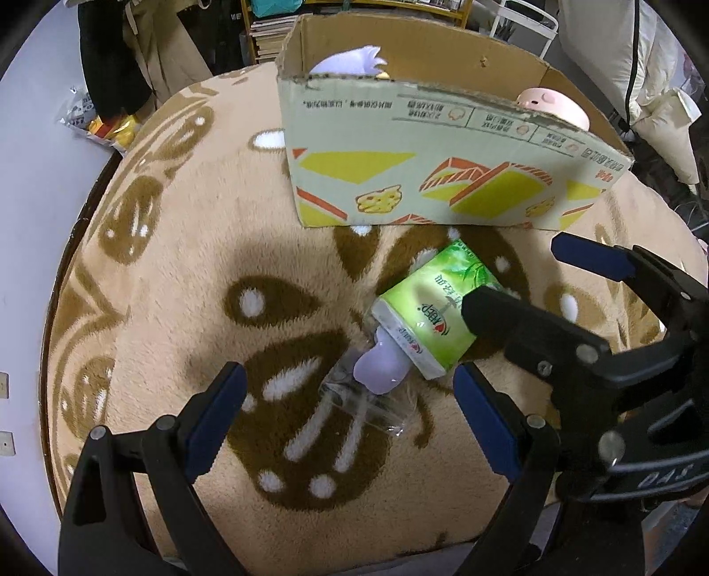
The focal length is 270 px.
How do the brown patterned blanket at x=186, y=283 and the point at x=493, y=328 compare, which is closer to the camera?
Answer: The point at x=493, y=328.
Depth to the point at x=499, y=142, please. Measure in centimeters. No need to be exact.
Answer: 11 cm.
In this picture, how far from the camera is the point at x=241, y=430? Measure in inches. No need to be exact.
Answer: 6 in.
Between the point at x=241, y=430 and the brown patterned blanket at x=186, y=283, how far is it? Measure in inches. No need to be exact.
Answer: 4 in.
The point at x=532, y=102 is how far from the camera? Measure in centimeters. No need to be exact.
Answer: 14 cm.
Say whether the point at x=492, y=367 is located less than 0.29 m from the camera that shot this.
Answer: Yes.
